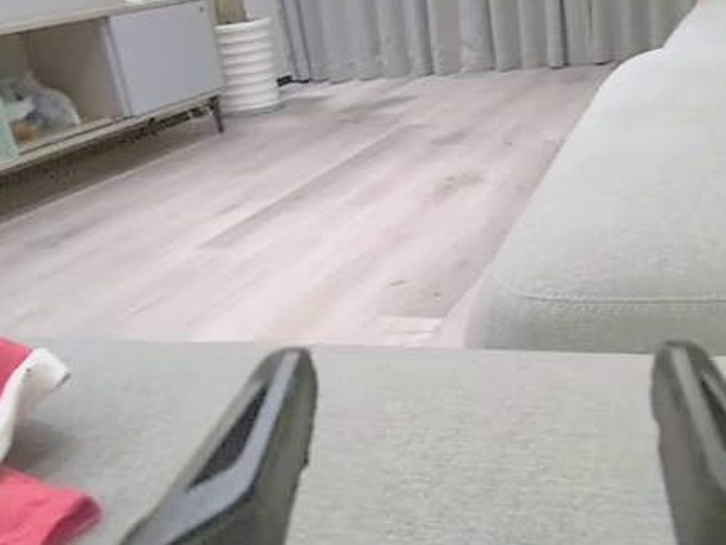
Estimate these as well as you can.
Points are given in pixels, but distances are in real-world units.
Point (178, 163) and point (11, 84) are 53 centimeters apart.
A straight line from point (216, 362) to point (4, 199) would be 244 centimeters long.
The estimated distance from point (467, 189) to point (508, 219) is 27 centimeters.
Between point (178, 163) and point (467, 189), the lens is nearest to point (467, 189).
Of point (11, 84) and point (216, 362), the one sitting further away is point (11, 84).
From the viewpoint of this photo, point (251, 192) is 235 centimeters away.
